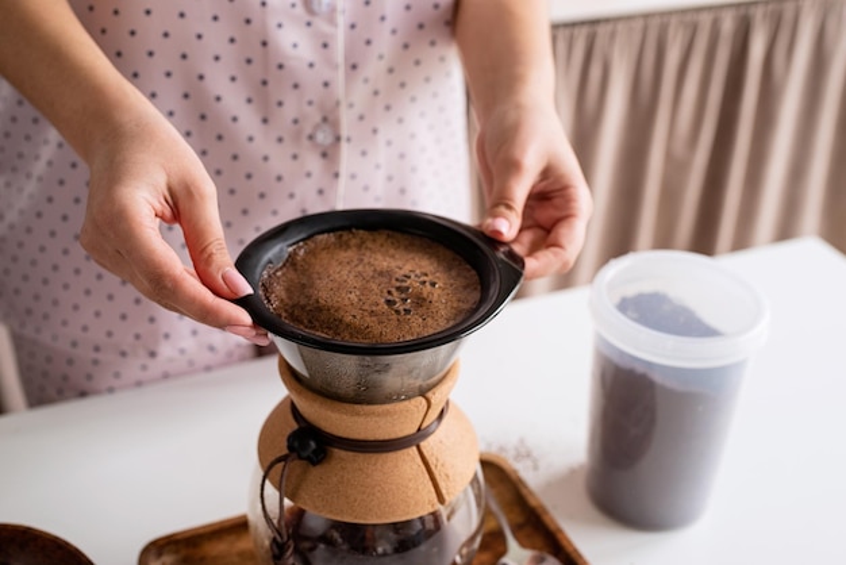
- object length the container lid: 11 centimetres.
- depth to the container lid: 82 centimetres.
